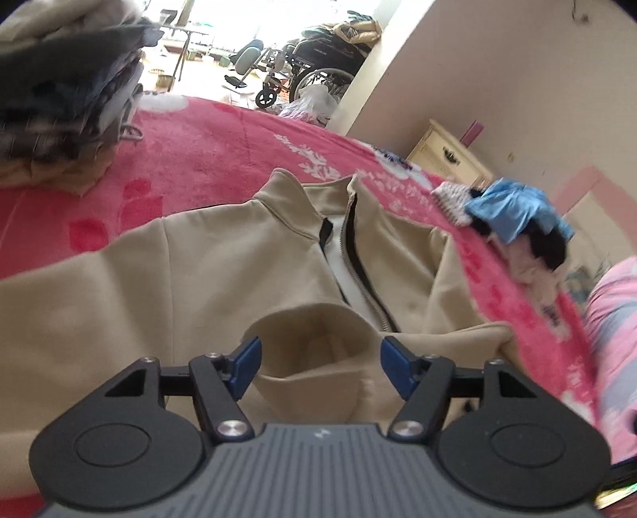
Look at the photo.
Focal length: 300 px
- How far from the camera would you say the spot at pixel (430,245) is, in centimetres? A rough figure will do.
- About 44 cm.
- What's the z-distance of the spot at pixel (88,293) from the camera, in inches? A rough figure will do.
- About 7 in.
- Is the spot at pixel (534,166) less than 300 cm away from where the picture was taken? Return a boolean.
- True
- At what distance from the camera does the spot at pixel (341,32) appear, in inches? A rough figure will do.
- About 58 in.
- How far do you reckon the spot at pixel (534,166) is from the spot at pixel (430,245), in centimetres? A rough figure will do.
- About 146 cm.
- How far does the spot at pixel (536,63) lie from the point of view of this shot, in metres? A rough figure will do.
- About 1.16 m.
